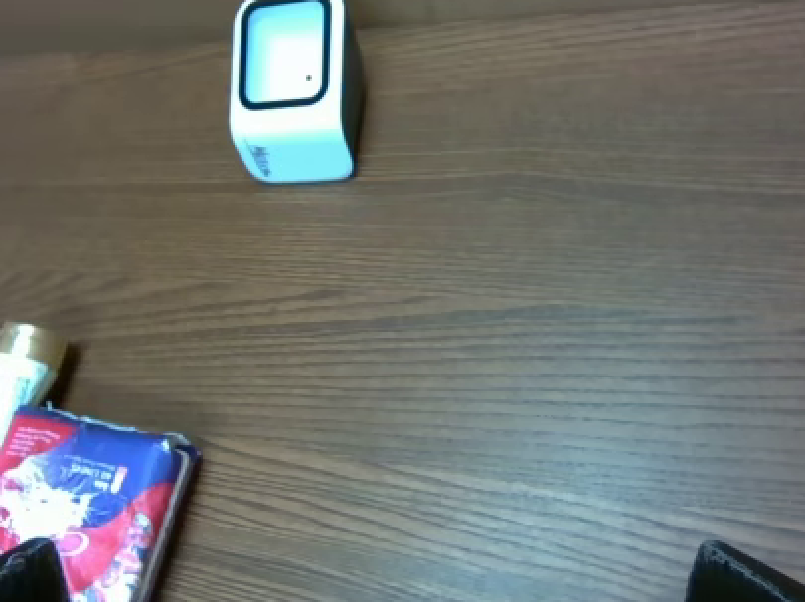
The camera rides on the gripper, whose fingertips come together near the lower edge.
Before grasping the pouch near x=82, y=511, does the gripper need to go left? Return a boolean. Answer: true
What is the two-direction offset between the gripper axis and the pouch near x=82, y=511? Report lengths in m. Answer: left by 0.180 metres, then down by 0.189 metres
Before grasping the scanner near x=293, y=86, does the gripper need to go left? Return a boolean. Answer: true
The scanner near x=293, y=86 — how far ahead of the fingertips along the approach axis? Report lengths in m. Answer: 0.429 metres
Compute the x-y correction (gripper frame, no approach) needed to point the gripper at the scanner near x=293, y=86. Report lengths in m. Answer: left by 0.060 metres, then up by 0.045 metres
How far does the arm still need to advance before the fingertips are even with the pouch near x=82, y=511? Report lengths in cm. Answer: 24.3 centimetres
